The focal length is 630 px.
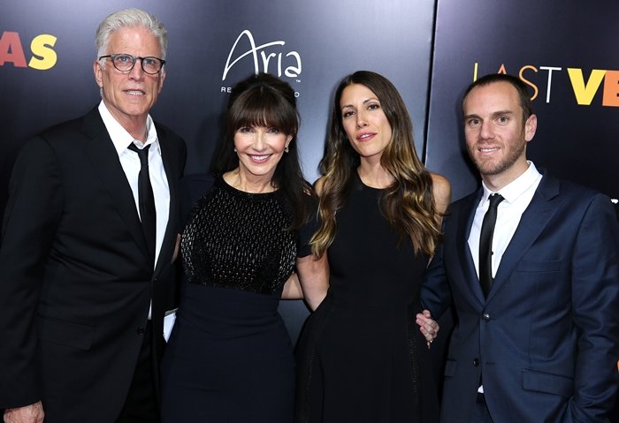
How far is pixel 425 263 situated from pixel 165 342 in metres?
1.09

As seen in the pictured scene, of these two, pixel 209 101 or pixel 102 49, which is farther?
pixel 209 101

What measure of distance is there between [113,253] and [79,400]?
0.53 m

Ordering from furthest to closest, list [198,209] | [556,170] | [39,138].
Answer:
[556,170]
[198,209]
[39,138]

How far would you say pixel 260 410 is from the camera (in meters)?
2.31

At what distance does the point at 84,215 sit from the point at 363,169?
120cm

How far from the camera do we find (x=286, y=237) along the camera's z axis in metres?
2.46

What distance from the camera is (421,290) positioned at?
271 centimetres

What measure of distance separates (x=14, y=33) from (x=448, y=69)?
2.09 metres

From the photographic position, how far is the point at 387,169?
8.75ft

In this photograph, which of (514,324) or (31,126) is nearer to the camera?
(514,324)

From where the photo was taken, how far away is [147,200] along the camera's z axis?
7.23 ft

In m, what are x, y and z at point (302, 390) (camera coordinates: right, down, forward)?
(-0.03, 0.71, 2.51)

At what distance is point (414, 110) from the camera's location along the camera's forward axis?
10.1 feet

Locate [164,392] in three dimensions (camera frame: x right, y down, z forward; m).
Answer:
(-0.53, 0.66, 2.31)

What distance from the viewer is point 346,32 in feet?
9.98

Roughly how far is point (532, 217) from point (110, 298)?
4.90 feet

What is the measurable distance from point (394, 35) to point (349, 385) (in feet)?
5.43

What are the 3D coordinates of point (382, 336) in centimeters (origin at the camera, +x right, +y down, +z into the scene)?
(29, 49, 247)

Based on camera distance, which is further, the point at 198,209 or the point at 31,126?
the point at 31,126

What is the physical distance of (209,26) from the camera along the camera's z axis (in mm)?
3027

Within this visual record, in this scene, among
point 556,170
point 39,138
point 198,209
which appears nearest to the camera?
point 39,138

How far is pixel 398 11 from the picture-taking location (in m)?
3.04
